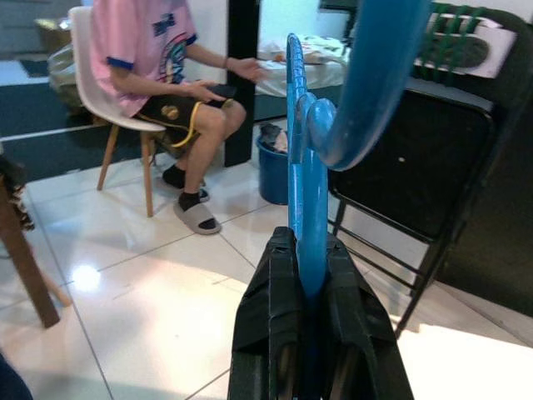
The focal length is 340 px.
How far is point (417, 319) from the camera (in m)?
1.00
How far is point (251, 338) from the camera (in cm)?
6.3
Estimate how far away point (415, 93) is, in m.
0.86
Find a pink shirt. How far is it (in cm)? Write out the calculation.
Location: (141, 37)
Opposite edges: (92, 58), (184, 58)
Apparent size = 184 - 92 = 92 px
True size ≈ 31.1 cm
Distance = focal length * true size / apparent size = 340 * 31.1 / 92 = 114.9 cm
